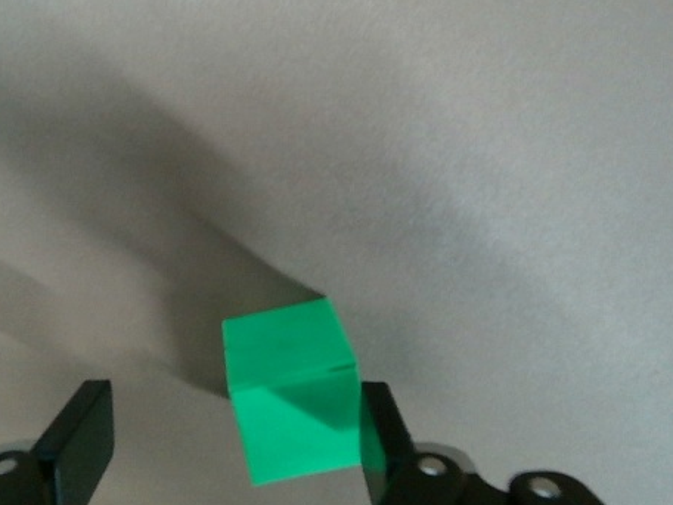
> Before I do anything, I need to know how wide the green cube is.
[a] 27.3 cm [b] 6.5 cm [c] 3.2 cm [d] 13.3 cm
c
